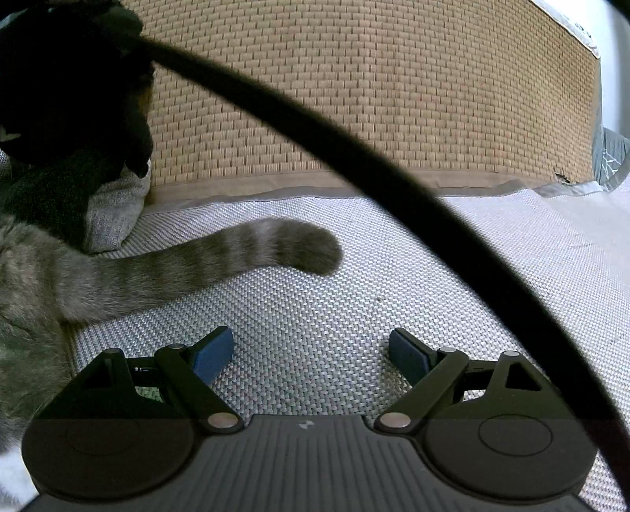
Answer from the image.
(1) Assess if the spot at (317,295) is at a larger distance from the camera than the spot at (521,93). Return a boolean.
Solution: false
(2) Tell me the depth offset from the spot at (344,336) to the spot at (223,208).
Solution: 15.2 cm
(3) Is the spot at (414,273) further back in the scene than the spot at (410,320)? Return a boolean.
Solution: true
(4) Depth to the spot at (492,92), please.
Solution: 34.6 cm
